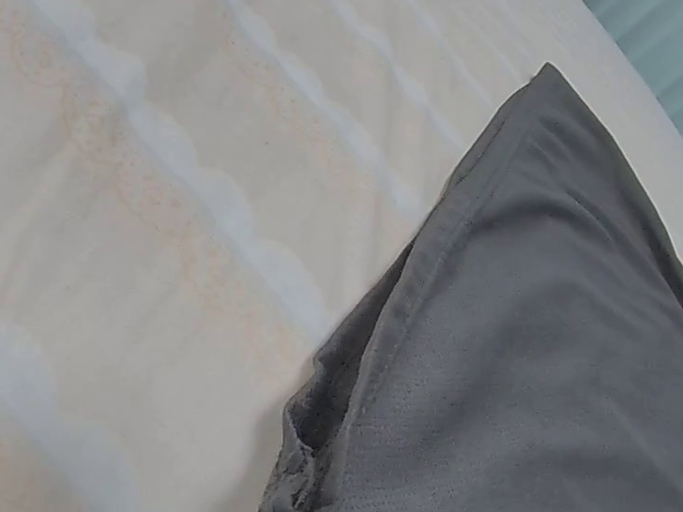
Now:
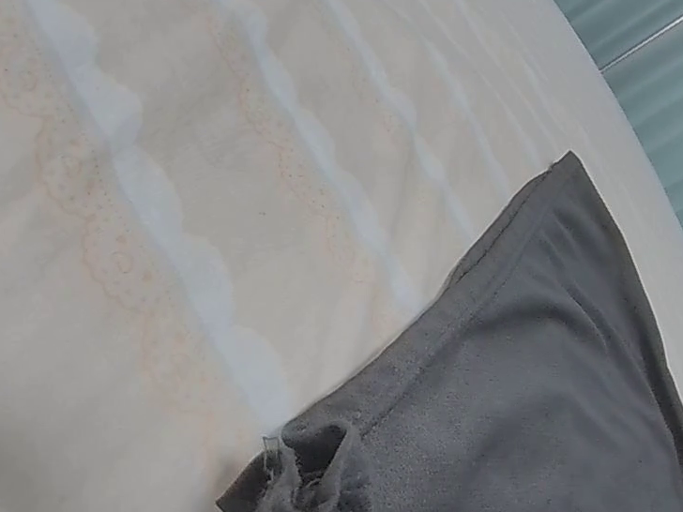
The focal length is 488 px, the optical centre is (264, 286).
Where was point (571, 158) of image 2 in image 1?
[549, 69]
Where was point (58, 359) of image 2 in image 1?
[113, 281]
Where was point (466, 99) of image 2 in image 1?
[437, 27]
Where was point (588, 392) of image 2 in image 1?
[598, 279]
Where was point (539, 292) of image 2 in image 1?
[536, 190]
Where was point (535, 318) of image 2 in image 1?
[535, 215]
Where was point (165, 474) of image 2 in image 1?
[221, 368]
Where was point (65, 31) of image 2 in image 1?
[64, 14]
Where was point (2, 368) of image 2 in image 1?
[66, 294]
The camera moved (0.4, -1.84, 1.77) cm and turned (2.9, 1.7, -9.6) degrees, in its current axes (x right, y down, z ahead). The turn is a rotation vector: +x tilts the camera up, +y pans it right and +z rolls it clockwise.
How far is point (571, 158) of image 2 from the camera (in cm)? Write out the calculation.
In image 1: (549, 69)
Lens distortion: too large to triangulate
Depth by eye ≈ 35.6 cm
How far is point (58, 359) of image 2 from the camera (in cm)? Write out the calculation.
In image 1: (113, 281)
Lens distortion: too large to triangulate
Depth by eye ≈ 10.4 cm
